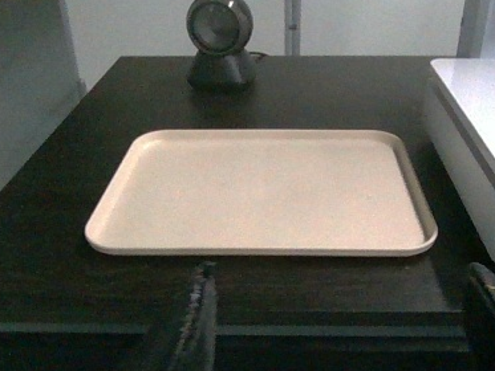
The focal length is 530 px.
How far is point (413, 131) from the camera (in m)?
0.639
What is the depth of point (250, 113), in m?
0.692
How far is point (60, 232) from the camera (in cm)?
47.0
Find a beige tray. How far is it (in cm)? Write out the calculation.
Position in the image: (191, 192)
Endpoints: (105, 192), (421, 192)
Size in the image = 421 - 105 = 316 px
Real size ≈ 30.3 cm
Distance from the camera = focal length × real size / size in the image = 530 × 30.3 / 316 = 50.8 cm
